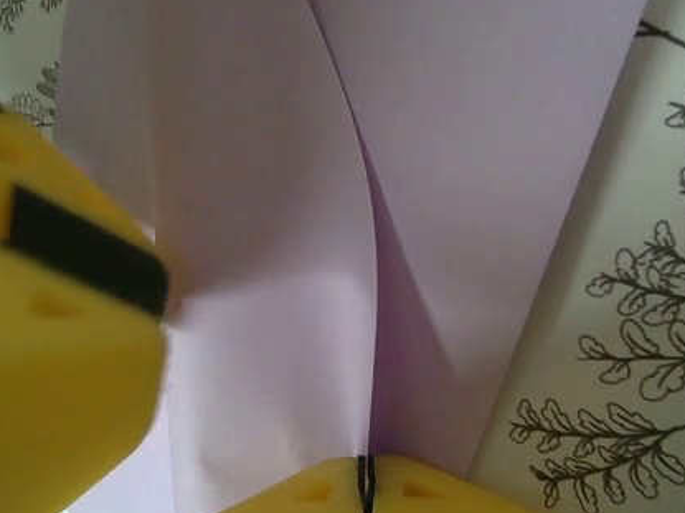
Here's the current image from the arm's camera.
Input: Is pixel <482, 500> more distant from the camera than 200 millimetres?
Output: no
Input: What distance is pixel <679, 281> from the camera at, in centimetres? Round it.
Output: around 7 centimetres
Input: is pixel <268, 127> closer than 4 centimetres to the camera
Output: no
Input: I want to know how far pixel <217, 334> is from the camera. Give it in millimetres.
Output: around 106 millimetres
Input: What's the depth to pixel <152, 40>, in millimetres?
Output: around 105 millimetres
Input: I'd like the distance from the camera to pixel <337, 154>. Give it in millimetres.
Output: around 87 millimetres
